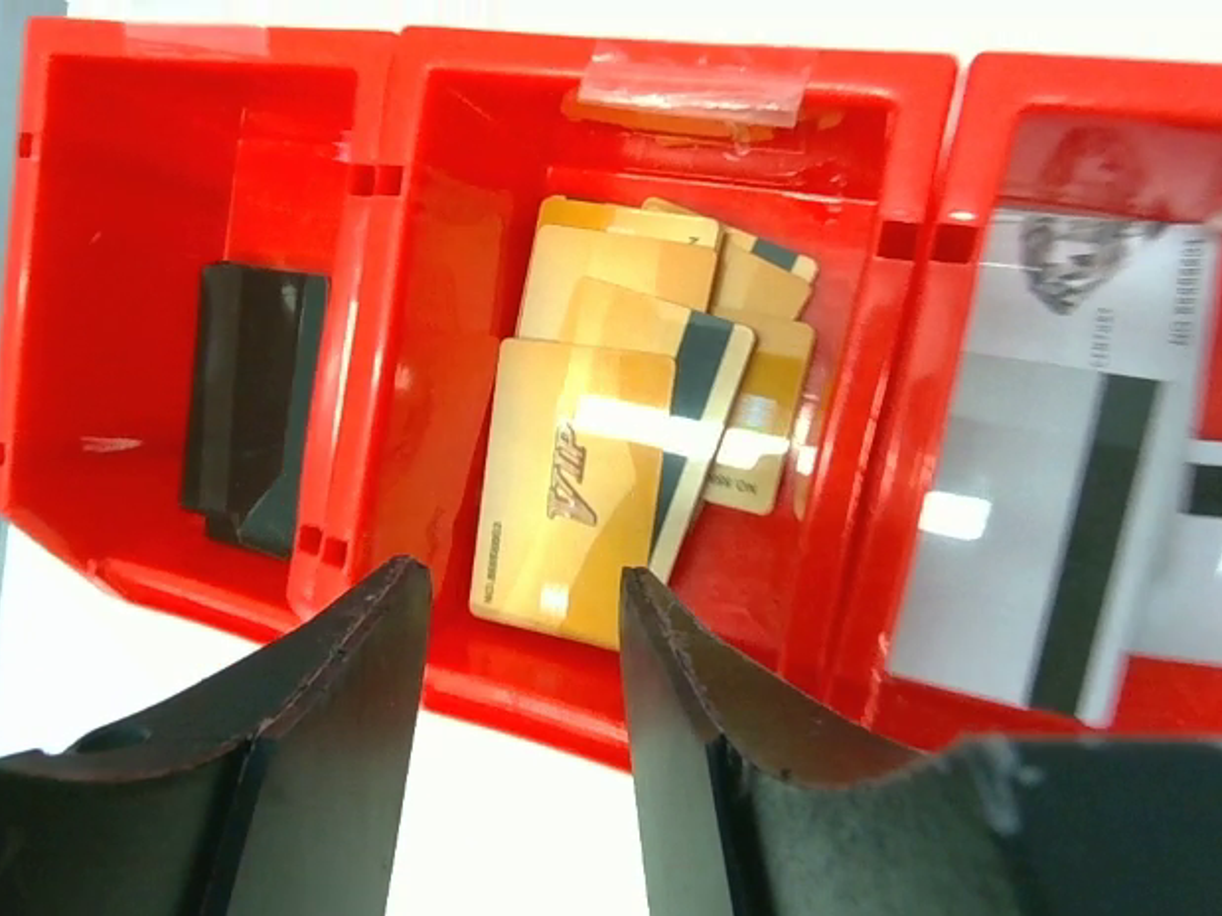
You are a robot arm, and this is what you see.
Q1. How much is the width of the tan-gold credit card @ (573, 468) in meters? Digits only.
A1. 0.052

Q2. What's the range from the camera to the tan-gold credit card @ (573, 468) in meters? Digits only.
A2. 0.251

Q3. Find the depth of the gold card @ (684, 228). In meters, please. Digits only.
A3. 0.239

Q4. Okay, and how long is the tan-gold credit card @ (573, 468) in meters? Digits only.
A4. 0.085

